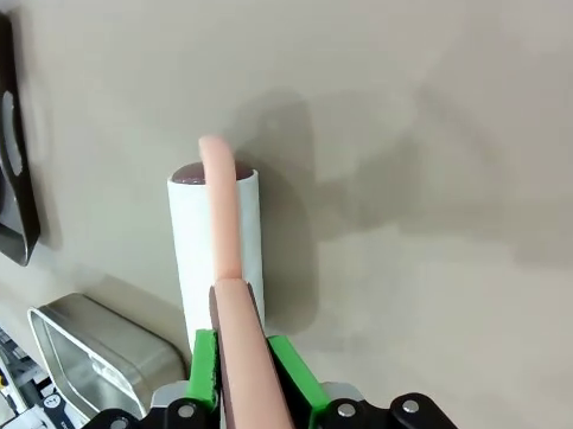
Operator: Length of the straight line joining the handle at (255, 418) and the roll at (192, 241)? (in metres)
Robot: 0.099 metres
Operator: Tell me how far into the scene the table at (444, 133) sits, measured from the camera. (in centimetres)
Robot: 16.6 centimetres
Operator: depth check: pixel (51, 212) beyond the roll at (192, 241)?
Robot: yes
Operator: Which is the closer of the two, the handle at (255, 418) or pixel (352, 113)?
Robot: the handle at (255, 418)
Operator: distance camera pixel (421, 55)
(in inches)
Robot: 6.3 inches
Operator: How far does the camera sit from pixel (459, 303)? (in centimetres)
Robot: 18.4 centimetres
